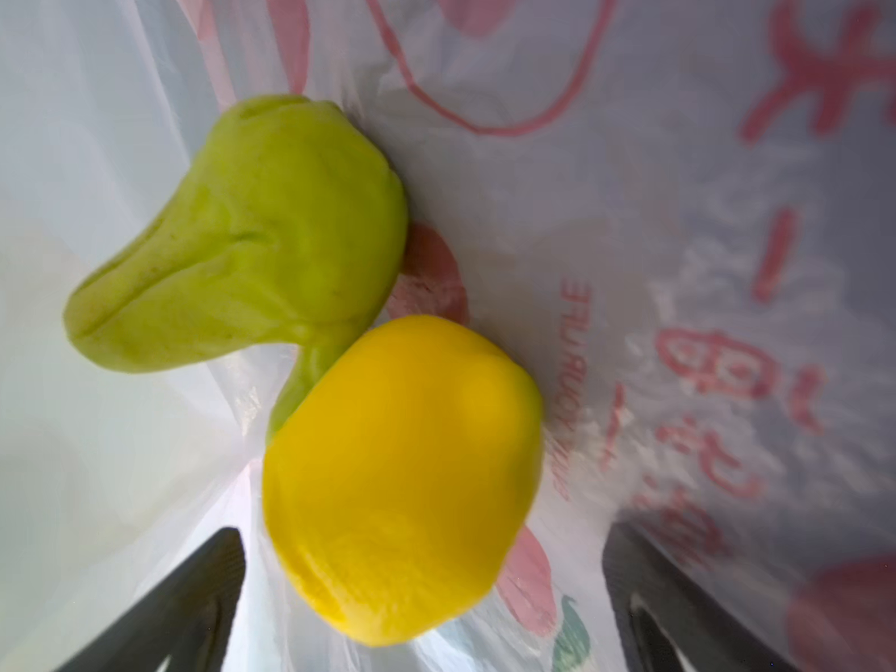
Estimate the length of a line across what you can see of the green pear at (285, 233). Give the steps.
Actual size ≈ 7.8 cm
Edge pixels: (172, 368), (366, 137)
Apparent size = sqrt((366 - 172)^2 + (368 - 137)^2) = 302 px
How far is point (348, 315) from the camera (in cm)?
9.9
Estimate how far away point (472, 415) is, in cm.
8.3
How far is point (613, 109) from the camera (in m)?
0.057
